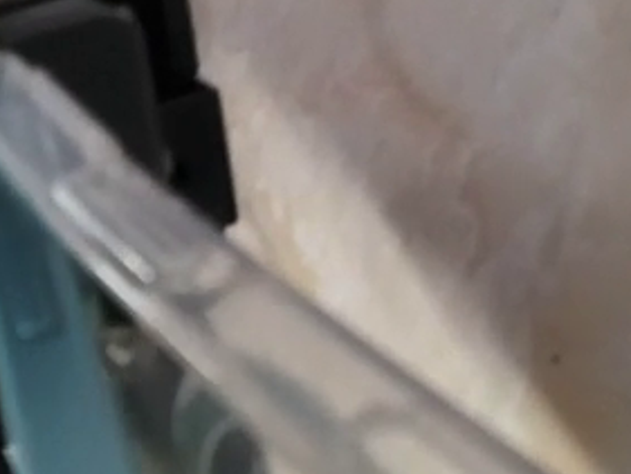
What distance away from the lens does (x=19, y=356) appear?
0.09 metres

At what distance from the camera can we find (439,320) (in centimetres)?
21.3

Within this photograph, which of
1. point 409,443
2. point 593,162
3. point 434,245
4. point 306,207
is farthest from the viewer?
point 306,207

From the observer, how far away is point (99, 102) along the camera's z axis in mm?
149

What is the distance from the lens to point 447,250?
215mm

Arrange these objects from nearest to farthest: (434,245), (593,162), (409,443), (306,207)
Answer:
(409,443) → (593,162) → (434,245) → (306,207)

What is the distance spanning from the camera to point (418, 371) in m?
0.21

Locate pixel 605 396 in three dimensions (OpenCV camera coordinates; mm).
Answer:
(44, 24, 172)

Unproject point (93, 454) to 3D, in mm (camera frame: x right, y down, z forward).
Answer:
(-17, 16, 85)

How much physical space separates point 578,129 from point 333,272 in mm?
77

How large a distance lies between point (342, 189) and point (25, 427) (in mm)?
171

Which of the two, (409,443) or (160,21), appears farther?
(160,21)

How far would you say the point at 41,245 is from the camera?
0.326 feet

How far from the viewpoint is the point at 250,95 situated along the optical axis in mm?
309

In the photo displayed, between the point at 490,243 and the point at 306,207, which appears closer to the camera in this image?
the point at 490,243

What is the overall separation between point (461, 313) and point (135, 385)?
127 mm

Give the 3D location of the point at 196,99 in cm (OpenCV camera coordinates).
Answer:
(-2.0, -2.3, 18.8)

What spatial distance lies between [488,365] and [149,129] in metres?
0.08

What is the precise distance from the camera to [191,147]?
19.1 cm

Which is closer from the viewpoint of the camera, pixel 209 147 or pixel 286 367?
pixel 286 367

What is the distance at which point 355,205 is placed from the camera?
0.816 feet

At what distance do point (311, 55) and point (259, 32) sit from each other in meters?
0.04
